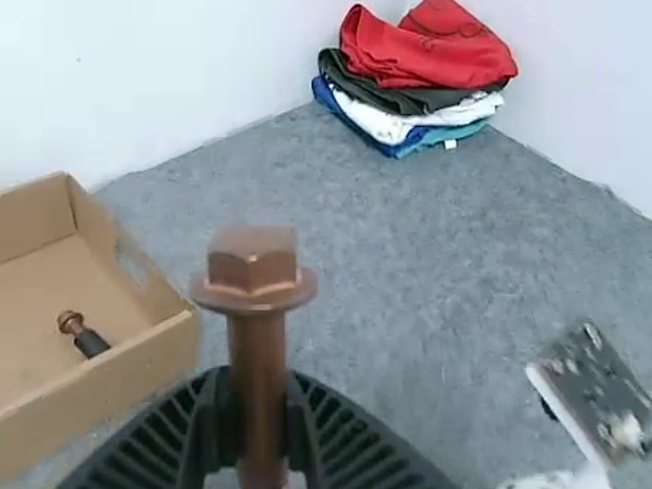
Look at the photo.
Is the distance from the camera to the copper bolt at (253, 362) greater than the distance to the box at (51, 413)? No
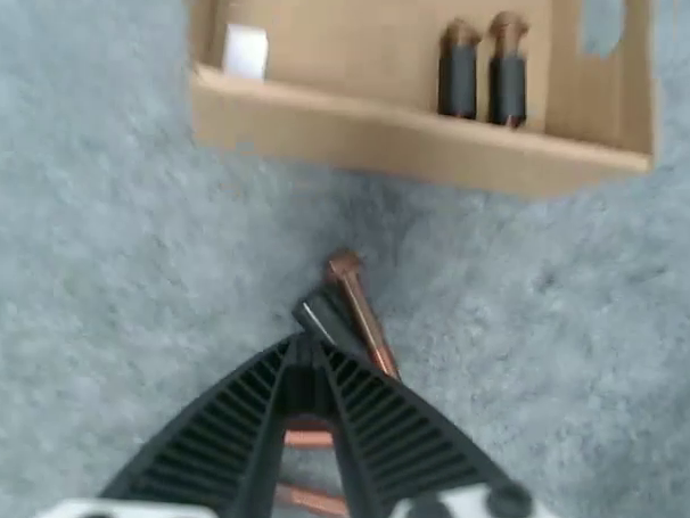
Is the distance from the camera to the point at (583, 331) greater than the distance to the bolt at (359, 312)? Yes
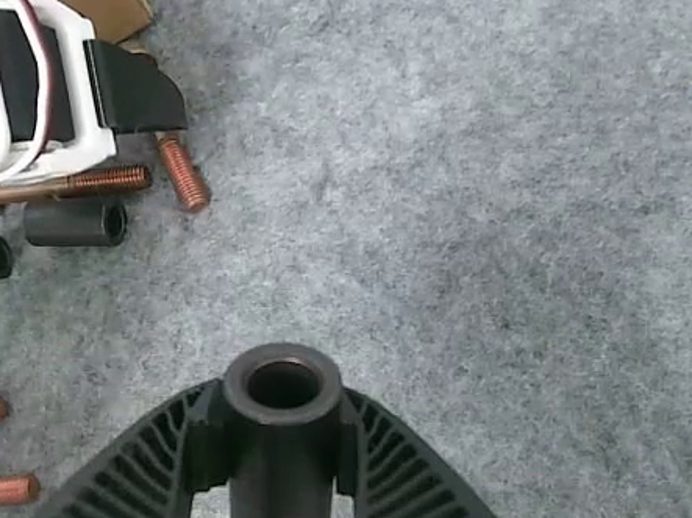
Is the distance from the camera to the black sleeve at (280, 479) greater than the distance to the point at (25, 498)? No
